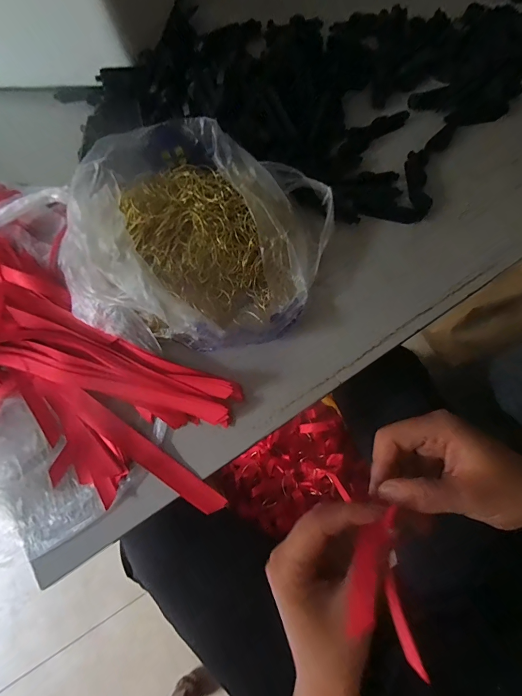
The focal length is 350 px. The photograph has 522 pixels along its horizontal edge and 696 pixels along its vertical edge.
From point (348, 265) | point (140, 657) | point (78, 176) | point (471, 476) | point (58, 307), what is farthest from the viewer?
point (140, 657)

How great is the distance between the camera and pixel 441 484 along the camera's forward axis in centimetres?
21.9

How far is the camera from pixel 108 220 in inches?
12.05

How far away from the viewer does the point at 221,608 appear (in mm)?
415

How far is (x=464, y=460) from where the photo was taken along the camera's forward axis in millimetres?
226

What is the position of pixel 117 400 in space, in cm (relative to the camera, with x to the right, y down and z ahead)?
(-13.5, 5.0, 33.2)

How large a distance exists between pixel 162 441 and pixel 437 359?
25.78 inches

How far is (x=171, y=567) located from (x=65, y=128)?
56.5 centimetres

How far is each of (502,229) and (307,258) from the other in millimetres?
217

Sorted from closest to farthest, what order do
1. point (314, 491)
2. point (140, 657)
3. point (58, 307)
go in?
point (58, 307), point (314, 491), point (140, 657)

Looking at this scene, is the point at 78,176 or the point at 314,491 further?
the point at 314,491

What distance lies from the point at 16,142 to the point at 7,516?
45.8 centimetres

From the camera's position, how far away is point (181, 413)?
32.5 cm

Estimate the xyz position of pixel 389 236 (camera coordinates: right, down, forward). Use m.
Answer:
(0.140, -0.122, 0.384)

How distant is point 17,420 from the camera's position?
1.065ft

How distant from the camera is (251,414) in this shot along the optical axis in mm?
331

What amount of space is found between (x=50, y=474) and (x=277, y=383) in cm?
22.0

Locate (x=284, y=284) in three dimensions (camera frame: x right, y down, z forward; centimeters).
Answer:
(2.4, -6.3, 35.1)

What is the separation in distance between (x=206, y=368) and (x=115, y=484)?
0.424ft

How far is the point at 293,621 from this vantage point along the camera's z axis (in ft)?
0.701

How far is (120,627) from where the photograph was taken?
767mm

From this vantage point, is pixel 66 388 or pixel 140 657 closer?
pixel 66 388
